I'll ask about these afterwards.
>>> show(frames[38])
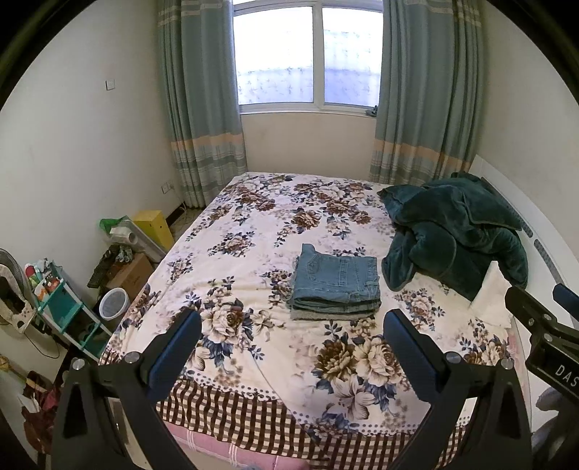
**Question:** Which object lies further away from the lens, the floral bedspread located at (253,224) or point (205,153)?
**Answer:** Point (205,153).

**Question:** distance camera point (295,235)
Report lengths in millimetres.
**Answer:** 1130 mm.

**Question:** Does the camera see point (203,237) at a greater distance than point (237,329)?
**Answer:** Yes.

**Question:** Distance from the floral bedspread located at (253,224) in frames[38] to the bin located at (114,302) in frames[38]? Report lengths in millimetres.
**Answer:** 1119 mm.

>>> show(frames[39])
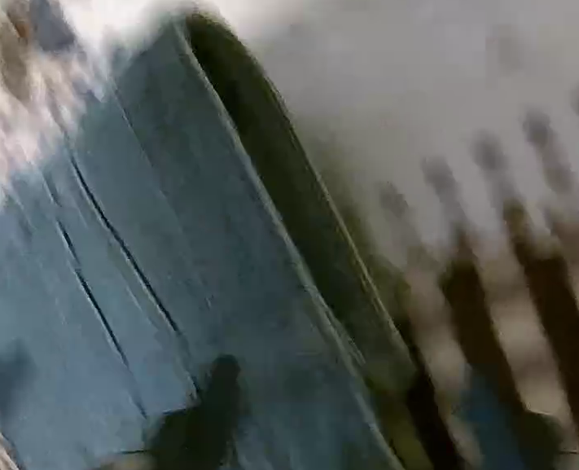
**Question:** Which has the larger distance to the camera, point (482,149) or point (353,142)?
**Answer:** Point (353,142).

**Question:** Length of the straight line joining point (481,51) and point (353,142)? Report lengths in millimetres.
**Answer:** 77 mm.

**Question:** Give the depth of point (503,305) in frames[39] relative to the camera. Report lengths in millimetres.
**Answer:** 207 mm.

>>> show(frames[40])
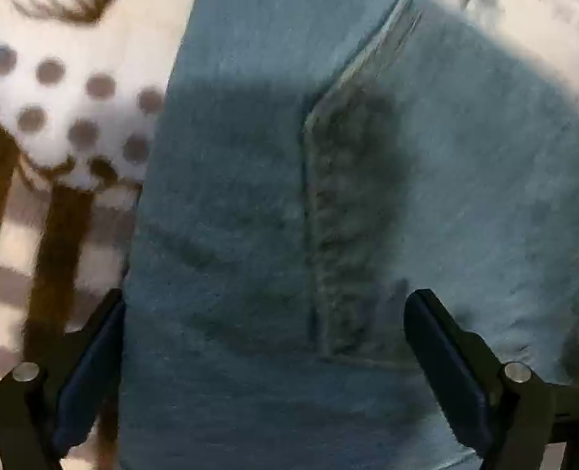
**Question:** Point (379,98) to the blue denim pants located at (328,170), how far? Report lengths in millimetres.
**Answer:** 40 mm.

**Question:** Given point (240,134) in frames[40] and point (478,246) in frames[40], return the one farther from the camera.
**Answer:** Point (478,246) in frames[40].

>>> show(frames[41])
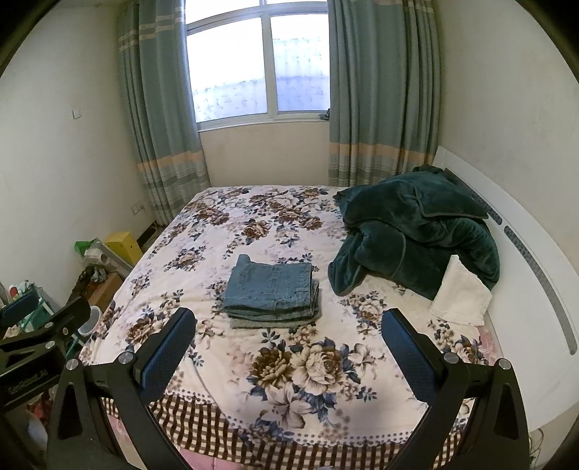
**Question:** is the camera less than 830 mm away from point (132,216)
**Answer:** No.

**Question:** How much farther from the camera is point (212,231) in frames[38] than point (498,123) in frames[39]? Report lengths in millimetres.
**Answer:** 978 mm.

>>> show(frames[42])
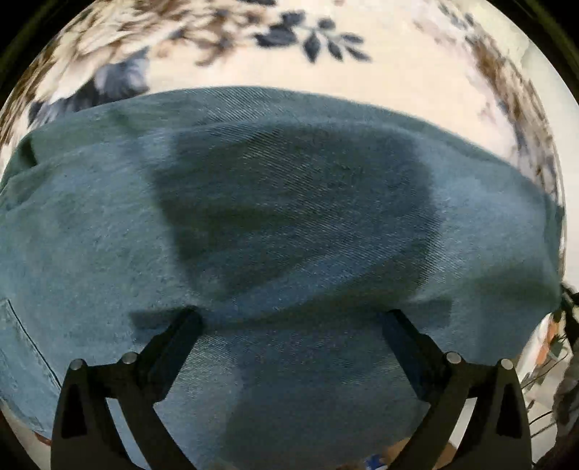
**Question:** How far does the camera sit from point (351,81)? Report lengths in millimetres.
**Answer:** 119 mm.

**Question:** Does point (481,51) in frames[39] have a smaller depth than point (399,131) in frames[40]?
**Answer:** No.

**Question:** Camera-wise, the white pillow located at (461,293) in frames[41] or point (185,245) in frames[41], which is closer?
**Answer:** The white pillow located at (461,293) in frames[41].

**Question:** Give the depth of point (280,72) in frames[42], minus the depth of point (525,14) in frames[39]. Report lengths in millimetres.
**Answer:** -85 mm.

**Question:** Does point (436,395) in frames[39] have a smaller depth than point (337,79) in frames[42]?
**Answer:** No.

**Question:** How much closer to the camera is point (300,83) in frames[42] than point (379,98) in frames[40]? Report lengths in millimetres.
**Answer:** 30 mm.

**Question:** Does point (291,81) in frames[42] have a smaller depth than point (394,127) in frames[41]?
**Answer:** Yes.

